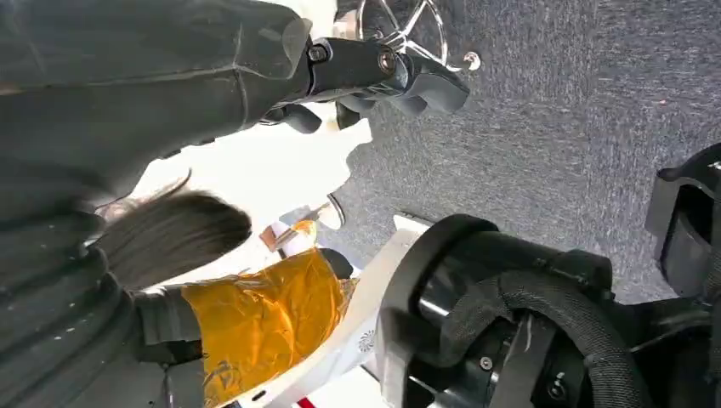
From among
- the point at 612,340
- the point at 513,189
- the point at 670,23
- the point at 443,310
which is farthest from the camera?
the point at 513,189

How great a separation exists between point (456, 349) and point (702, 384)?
0.249 ft

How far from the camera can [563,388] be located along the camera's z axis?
0.134 metres

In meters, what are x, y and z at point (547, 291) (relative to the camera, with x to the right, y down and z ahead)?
(0.062, 0.028, 0.126)

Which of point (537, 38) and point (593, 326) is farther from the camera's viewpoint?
point (537, 38)

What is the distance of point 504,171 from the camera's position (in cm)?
72.1

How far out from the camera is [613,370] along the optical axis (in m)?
0.112

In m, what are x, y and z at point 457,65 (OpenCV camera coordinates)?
(0.162, -0.271, 0.679)

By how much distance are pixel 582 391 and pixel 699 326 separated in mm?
43

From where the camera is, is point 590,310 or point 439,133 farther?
point 439,133

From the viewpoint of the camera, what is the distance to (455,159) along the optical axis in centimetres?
78.5

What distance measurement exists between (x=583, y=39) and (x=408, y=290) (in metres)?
0.548

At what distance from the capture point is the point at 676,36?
0.461 meters

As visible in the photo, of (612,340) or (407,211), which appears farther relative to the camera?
(407,211)

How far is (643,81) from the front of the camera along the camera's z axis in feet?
1.653

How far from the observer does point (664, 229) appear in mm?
192

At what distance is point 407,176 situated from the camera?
90.3 centimetres

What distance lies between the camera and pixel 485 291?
0.438 feet

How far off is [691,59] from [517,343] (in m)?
0.540

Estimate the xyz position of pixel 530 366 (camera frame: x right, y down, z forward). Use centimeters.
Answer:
(5.7, 5.5, 12.9)

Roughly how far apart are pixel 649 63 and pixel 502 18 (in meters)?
0.219

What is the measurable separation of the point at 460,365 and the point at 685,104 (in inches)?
21.85

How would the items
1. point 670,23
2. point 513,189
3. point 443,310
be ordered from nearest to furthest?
1. point 443,310
2. point 670,23
3. point 513,189
